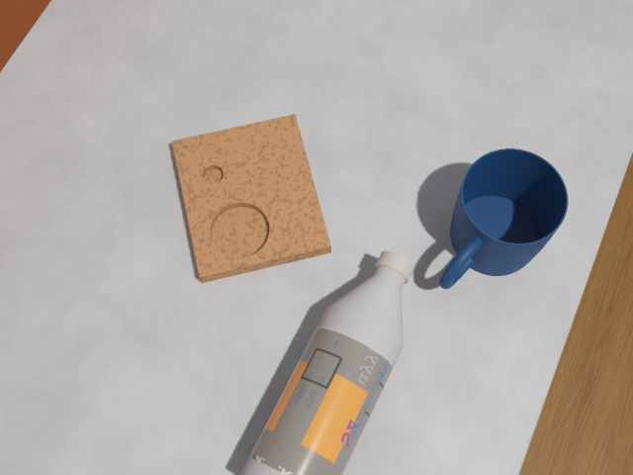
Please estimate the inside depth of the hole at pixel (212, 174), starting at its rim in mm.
7 millimeters
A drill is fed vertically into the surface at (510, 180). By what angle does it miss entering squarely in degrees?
87 degrees
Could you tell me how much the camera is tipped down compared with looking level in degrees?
68 degrees
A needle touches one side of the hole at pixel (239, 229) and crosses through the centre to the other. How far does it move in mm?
51 millimeters
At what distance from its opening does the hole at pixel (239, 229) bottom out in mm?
9 millimeters
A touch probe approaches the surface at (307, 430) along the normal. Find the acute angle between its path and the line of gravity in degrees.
2 degrees
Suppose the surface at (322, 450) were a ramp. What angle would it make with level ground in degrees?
26 degrees
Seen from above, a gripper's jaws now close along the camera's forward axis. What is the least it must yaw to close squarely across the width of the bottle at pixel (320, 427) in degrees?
63 degrees
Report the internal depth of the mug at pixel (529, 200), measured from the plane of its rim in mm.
81 millimeters
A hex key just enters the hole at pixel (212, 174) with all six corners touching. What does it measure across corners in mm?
19 millimeters
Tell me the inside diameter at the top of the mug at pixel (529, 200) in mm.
80 millimeters
